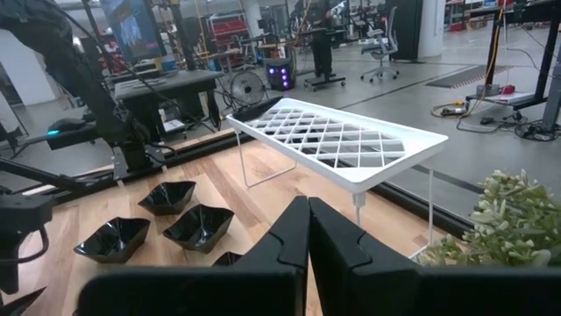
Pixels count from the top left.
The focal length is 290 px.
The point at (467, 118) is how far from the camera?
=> 2507 millimeters.
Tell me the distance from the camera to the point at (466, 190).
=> 1610 millimeters.
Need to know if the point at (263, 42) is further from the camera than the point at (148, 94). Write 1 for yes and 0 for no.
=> 1
